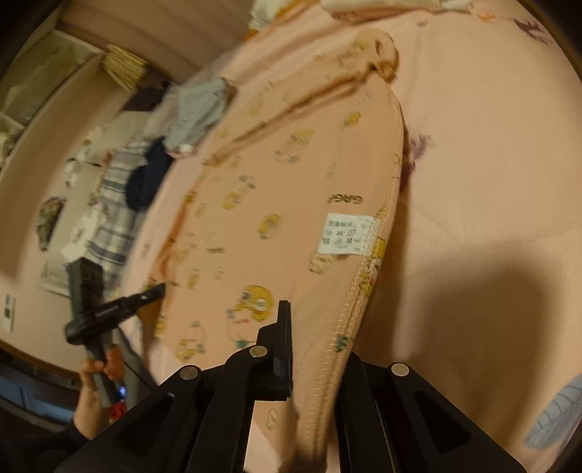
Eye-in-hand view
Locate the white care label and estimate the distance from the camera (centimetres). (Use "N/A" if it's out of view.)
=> (344, 235), 10 cm
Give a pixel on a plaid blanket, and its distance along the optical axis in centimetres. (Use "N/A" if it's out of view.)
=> (111, 218), 68 cm
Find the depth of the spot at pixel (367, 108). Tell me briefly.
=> About 15 cm.
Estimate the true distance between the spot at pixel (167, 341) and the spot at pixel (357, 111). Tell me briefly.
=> Roughly 31 cm.
